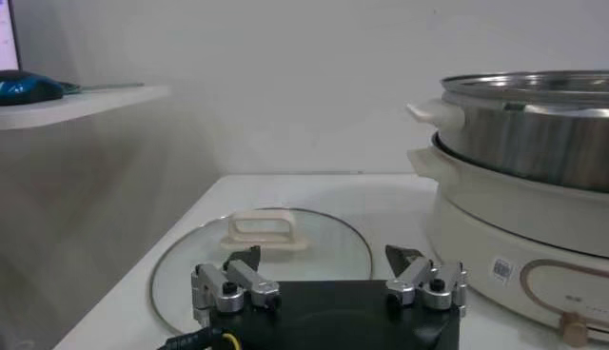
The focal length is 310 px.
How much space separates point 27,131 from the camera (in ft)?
2.342

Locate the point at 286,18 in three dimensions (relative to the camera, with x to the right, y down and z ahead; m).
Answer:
(-0.040, -0.308, 0.601)

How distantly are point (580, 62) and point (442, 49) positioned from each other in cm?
26.6

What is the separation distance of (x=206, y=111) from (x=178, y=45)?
14.1 cm

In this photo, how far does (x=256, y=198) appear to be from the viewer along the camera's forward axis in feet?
1.966

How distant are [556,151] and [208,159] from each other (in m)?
0.634

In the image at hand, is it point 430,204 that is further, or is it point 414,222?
point 430,204

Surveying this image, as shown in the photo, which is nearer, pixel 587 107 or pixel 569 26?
pixel 587 107

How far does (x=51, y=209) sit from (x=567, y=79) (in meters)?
1.089

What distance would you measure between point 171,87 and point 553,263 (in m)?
0.691

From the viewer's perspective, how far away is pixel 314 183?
661 millimetres

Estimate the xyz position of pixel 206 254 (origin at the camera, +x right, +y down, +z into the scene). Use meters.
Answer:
(-0.139, 0.105, 0.430)

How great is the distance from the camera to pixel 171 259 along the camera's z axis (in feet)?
1.393

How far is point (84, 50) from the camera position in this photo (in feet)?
2.120

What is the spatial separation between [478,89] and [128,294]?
435 mm

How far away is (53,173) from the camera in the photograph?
74.8cm

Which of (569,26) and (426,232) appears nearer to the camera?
(426,232)

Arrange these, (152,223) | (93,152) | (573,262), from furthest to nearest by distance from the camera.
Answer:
(152,223) > (93,152) > (573,262)

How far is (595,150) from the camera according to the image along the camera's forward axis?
0.223 m

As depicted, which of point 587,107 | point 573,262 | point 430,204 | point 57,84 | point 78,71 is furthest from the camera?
point 78,71

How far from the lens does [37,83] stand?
1.211 feet

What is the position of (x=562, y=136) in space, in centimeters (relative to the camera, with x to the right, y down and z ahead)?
(19.2, -3.1, 23.3)

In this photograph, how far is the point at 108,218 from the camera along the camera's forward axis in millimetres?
785
